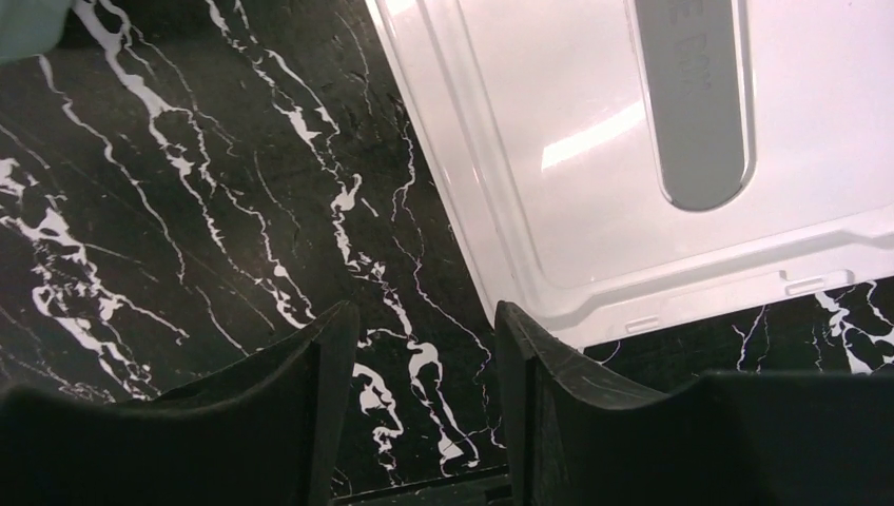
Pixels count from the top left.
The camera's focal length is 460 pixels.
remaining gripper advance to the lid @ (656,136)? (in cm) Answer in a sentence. Only counting the approach direction, the lid @ (656,136) is forward of the fingertip plane by 7.1 centimeters.
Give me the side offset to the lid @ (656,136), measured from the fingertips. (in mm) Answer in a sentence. Lining my fingers up with the lid @ (656,136) takes a sideways move of 92 millimeters right.
